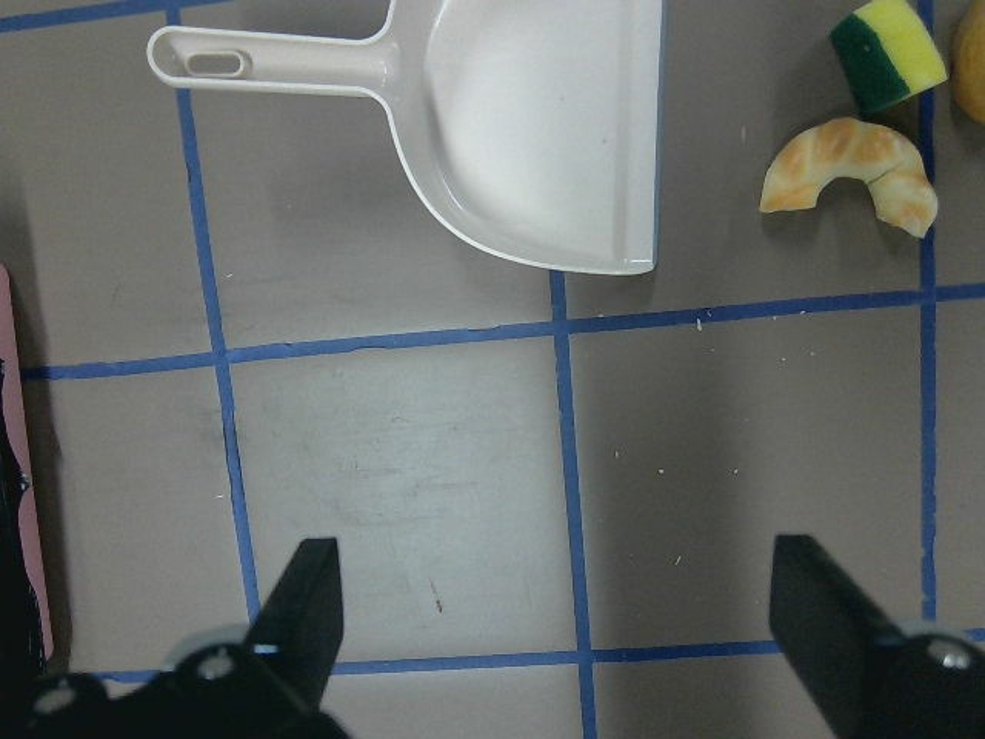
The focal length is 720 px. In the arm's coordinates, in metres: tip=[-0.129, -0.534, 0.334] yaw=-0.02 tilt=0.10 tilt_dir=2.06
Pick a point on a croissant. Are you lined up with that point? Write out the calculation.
Croissant: pixel (842, 147)
Where the gripper would land: (557, 364)
Gap right in the image: about 0.171 m
Gap up in the image: about 0.133 m
Image right, in the arm's axes = (cos(yaw), sin(yaw)) = (cos(-0.02), sin(-0.02)) = (1.000, -0.020)
Image up, in the arm's axes = (-sin(yaw), cos(yaw)) = (0.020, 1.000)
Move = gap right * image right + gap up * image up = 0.171 * (1.000, -0.020) + 0.133 * (0.020, 1.000) = (0.174, 0.130) m
New position = tip + move = (-0.129, -0.534) + (0.174, 0.130) = (0.045, -0.404) m
Length of the move = sqrt(0.174^2 + 0.130^2) = 0.217 m
Lined up (within 0.02 m)? 0.217 >= 0.02, so no
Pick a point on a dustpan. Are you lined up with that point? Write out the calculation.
Dustpan: pixel (520, 103)
Where the gripper would land: (557, 364)
Gap right in the image: about -0.022 m
Gap up in the image: about 0.171 m
Image right, in the arm's axes = (cos(yaw), sin(yaw)) = (cos(-0.02), sin(-0.02)) = (1.000, -0.020)
Image up, in the arm's axes = (-sin(yaw), cos(yaw)) = (0.020, 1.000)
Move = gap right * image right + gap up * image up = -0.022 * (1.000, -0.020) + 0.171 * (0.020, 1.000) = (-0.019, 0.171) m
New position = tip + move = (-0.129, -0.534) + (-0.019, 0.171) = (-0.148, -0.363) m
Length of the move = sqrt((-0.019)^2 + 0.171^2) = 0.172 m
Lined up (within 0.02 m)? 0.172 >= 0.02, so no
